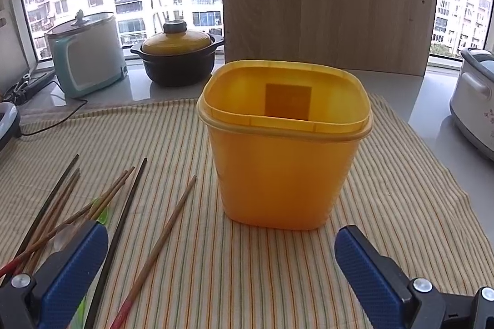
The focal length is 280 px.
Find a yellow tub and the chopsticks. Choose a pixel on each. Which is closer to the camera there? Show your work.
Yellow tub: pixel (283, 149), depth ≈ 20.2 cm
Chopsticks: pixel (153, 254), depth ≈ 25.9 cm
Depths: 20.2 < 25.9
Closer to the camera: yellow tub
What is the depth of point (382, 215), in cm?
28.1
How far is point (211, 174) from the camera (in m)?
0.352
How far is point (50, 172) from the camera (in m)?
0.364
